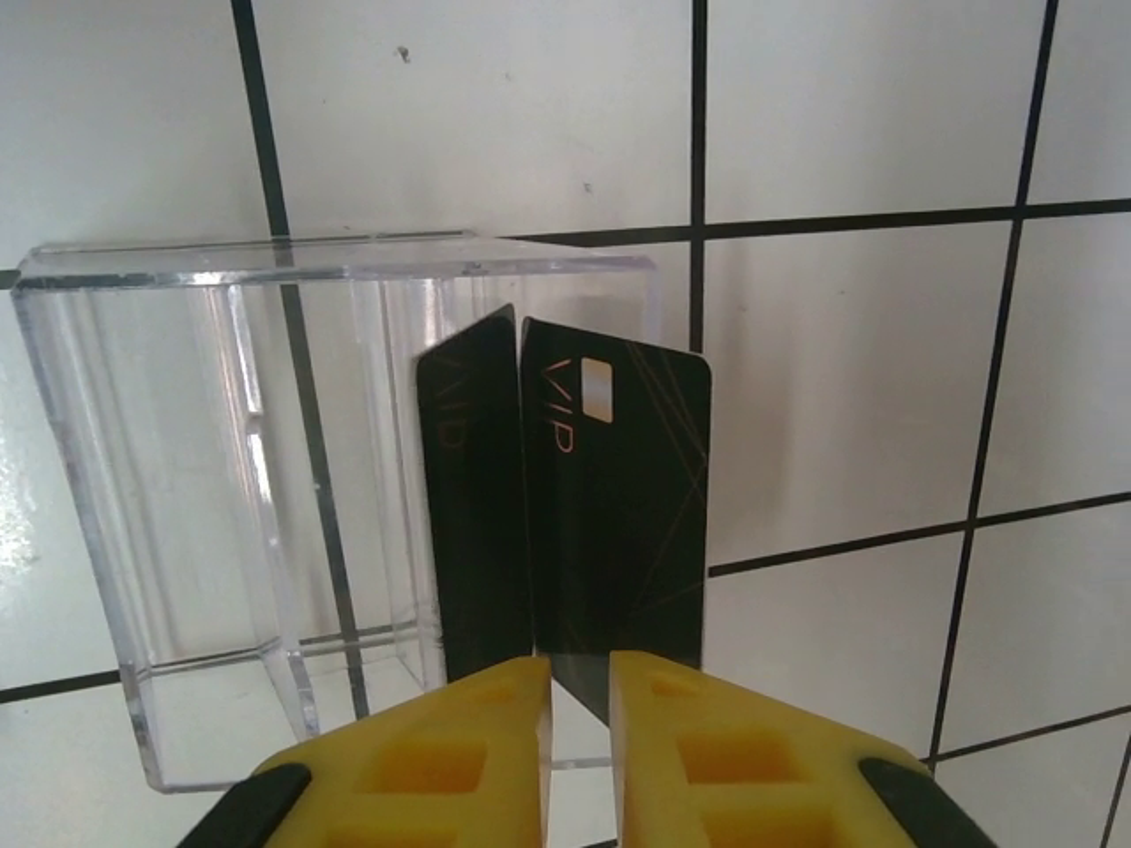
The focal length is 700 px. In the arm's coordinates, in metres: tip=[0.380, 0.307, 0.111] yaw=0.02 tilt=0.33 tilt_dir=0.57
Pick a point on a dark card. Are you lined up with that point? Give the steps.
Dark card: pixel (469, 375)
Spot straight below the gripper: (528, 580)
Offset right in the picture ≈ -0.008 m
Offset up in the picture ≈ 0.037 m
Picture right, in the arm's axes = (cos(yaw), sin(yaw)) = (cos(0.02), sin(0.02)) = (1.000, 0.020)
Picture up, in the arm's axes = (-sin(yaw), cos(yaw)) = (-0.020, 1.000)
Move = offset right × picture right + offset up × picture up = -0.008 × (1.000, 0.020) + 0.037 × (-0.020, 1.000) = (-0.009, 0.037) m
Goal = tip + move = (0.380, 0.307) + (-0.009, 0.037) = (0.371, 0.344) m
Length of the move = √((-0.009)² + 0.037²) = 0.038 m
Lined up (within 0.02 m)? 0.038 ≥ 0.02, so no
